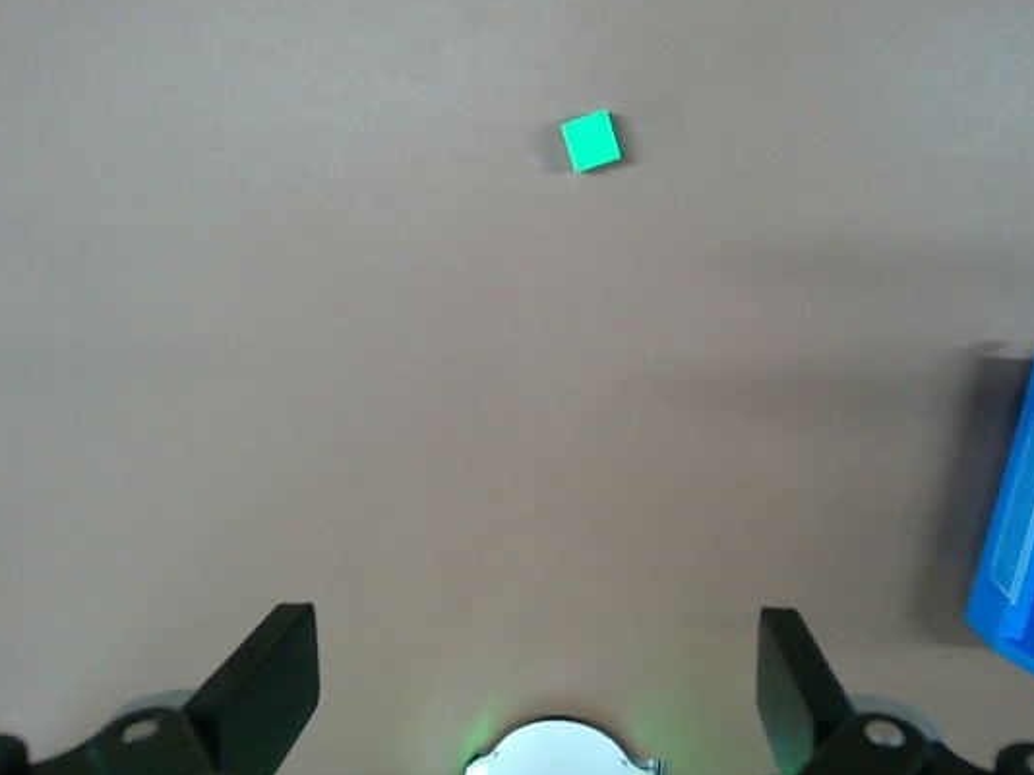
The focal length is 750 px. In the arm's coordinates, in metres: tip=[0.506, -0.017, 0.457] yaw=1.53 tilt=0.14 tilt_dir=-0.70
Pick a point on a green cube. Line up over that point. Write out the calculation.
Green cube: pixel (591, 142)
Where the gripper would land: (623, 335)
Error right in the picture ≈ -0.020 m
Error up in the picture ≈ 0.148 m
Picture right, in the arm's axes = (cos(yaw), sin(yaw)) = (cos(1.53), sin(1.53)) = (0.041, 0.999)
Picture up, in the arm's axes = (-sin(yaw), cos(yaw)) = (-0.999, 0.041)
Move = error right × picture right + error up × picture up = -0.020 × (0.041, 0.999) + 0.148 × (-0.999, 0.041) = (-0.149, -0.014) m
Goal = tip + move = (0.506, -0.017) + (-0.149, -0.014) = (0.357, -0.031) m
Length of the move = √((-0.149)² + (-0.014)²) = 0.150 m
Lined up already (within 0.02 m)? 0.150 ≥ 0.02, so no
